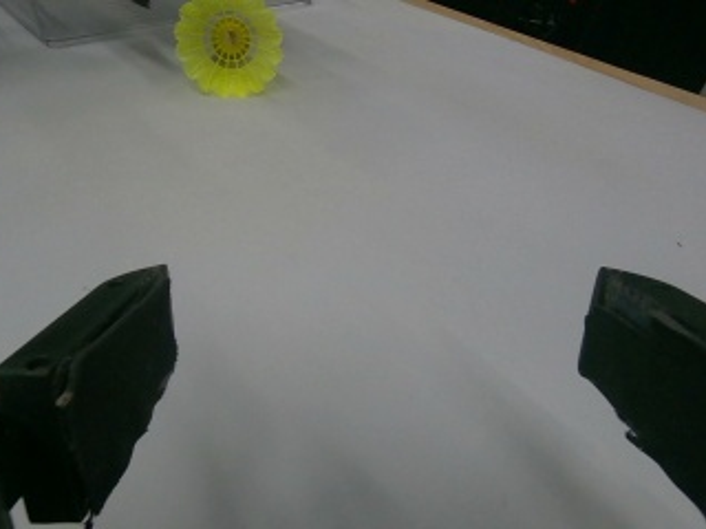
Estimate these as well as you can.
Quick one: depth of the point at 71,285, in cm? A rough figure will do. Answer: 18 centimeters
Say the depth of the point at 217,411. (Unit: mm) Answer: 148 millimeters
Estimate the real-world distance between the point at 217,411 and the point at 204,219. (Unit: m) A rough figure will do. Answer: 0.10 meters
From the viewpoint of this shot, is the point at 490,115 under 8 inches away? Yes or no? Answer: no
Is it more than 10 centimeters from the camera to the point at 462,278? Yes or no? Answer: yes
